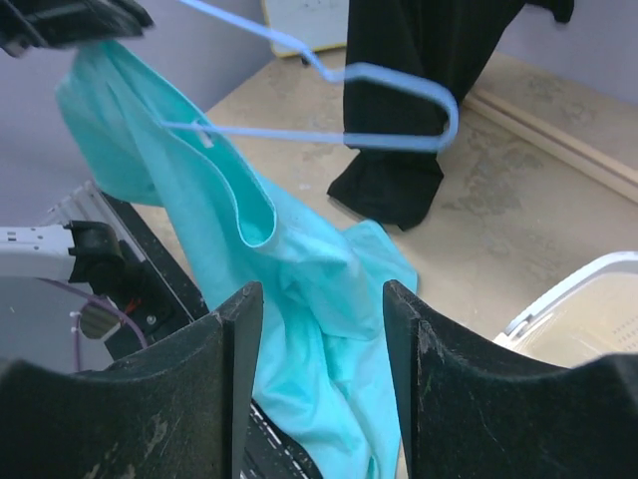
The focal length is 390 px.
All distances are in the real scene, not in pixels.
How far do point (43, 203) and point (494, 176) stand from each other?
842mm

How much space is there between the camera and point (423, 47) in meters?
0.402

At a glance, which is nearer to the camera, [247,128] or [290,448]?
[290,448]

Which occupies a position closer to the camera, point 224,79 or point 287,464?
point 287,464

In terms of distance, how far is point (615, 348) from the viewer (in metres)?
0.439

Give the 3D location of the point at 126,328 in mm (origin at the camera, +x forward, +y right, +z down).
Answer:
(622, -320, 134)

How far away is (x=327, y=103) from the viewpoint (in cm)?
77.0

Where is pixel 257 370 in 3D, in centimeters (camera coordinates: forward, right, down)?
(51.8, -9.0, 16.7)

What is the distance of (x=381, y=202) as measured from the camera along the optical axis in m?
0.618

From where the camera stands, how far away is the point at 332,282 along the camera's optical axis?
0.444 meters

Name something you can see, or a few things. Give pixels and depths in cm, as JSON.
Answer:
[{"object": "t-shirt", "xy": [299, 289], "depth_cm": 50.7}]

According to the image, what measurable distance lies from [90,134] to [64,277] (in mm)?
269

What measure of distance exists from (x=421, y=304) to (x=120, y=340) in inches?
24.68

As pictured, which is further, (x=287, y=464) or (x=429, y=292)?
(x=429, y=292)

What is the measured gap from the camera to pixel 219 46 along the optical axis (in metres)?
0.813

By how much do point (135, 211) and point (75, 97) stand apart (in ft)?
1.529

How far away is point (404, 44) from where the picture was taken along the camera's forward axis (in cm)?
34.6

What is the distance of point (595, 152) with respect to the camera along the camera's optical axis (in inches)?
21.63
